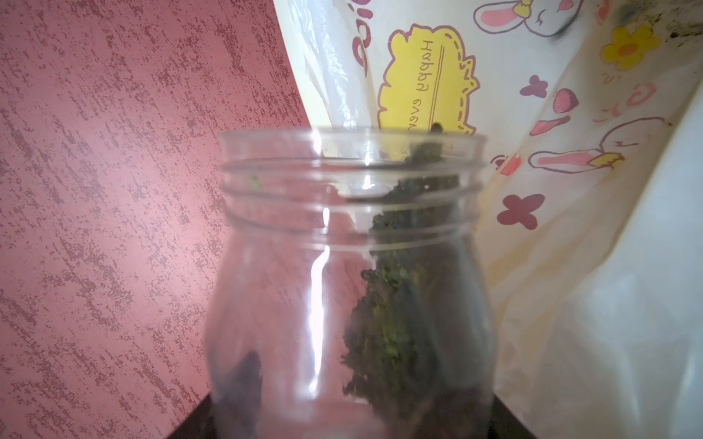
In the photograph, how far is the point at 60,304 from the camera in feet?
1.115

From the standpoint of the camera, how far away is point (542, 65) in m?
0.165

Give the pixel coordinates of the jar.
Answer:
(304, 266)

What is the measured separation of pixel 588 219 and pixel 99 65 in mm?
525

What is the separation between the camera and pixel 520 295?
11.5cm

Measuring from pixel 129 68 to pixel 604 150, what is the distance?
0.506m

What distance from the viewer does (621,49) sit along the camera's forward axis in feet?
0.595

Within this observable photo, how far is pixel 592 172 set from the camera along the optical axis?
0.437ft

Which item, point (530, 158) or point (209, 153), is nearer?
point (530, 158)

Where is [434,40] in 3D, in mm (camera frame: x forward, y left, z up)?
(177, -61, 120)

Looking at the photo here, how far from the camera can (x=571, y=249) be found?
0.379ft

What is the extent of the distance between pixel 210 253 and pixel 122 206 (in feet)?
0.423

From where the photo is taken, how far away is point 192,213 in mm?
375

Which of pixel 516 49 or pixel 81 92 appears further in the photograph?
pixel 81 92

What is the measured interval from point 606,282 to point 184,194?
440 millimetres

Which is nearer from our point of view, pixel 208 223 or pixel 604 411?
pixel 604 411

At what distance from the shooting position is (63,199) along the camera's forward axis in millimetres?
328

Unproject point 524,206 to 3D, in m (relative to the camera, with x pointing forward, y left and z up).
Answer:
(0.136, -0.097, 0.006)
